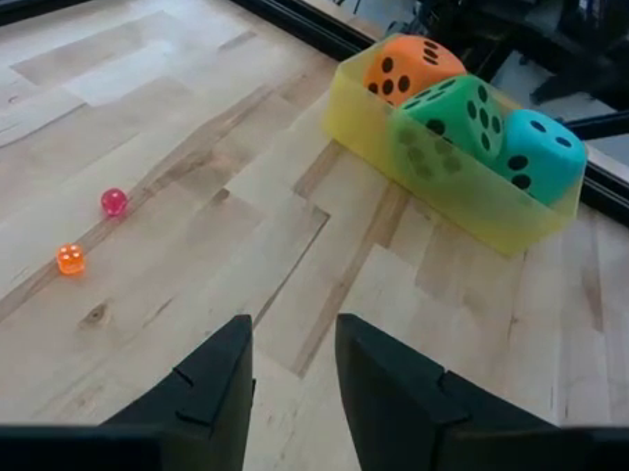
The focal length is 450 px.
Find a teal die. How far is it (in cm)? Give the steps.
Location: (543, 158)
Endpoints: (505, 133), (577, 180)
Size in the image = √((577 − 505)² + (180 − 133)²) = 86 px
Physical size ≈ 7.8 cm
Depth = focal length × physical size ÷ size in the image = 450 × 7.8 ÷ 86 = 40.8 cm
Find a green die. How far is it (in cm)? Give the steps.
Location: (453, 108)
Endpoints: (427, 88), (502, 134)
Size in the image = √((502 − 427)² + (134 − 88)²) = 88 px
Physical size ≈ 8.1 cm
Depth = focal length × physical size ÷ size in the image = 450 × 8.1 ÷ 88 = 41.4 cm
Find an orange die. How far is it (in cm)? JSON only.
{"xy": [72, 261], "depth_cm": 28.1}
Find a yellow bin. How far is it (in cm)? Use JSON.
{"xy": [478, 200], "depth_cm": 40.6}
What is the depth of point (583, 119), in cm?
51.1
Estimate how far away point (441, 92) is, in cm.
41.1
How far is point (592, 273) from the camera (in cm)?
46.1
